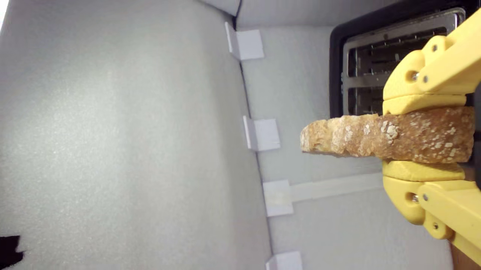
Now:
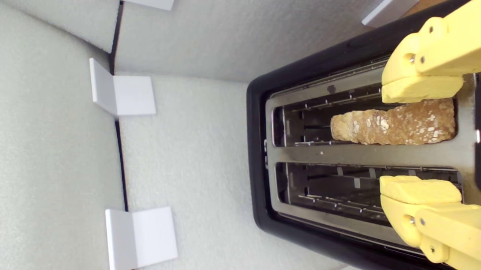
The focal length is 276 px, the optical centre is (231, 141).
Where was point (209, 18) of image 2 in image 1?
out of view
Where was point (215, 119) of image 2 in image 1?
[305, 58]
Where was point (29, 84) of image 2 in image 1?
[203, 45]
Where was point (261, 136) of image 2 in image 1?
[339, 70]
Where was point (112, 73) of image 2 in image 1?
[235, 30]
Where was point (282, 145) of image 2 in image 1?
[353, 76]
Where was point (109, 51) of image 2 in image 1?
[234, 14]
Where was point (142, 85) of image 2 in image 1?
[255, 37]
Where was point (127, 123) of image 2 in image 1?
[246, 64]
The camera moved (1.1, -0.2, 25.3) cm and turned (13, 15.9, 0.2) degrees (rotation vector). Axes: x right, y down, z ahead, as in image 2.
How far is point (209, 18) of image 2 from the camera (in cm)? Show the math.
Match in image 1: out of view, so can't triangulate
Estimated depth ≈ 43.6 cm
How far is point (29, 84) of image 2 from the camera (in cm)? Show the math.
Match in image 1: (203, 45)
Lens distortion: small
With the camera's turn undone = (203, 45) rotated by (-13, -15.9, -0.2) degrees = (124, 108)
Shift in x = 124 - 29 = 95 px
Pixels from centre = 124 - 231 = -107 px
Depth = (focal length · move right - pixels from centre · move ahead) / shift = (276 · 1.1 - (-107) · 25.3) / 95 = (303.6 - (-2707.1)) / 95 = 3010.7 / 95 = 31.7 cm
